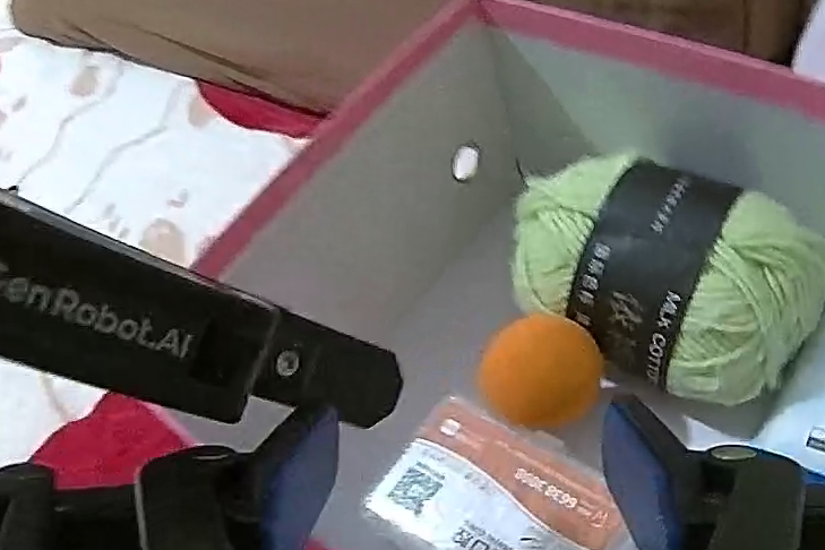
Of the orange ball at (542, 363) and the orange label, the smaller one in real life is the orange ball.
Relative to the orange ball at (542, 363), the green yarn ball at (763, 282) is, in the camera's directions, 7 cm right, 3 cm up and 2 cm back.
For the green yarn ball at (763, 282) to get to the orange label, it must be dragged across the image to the left.
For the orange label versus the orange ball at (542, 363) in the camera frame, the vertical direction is down.
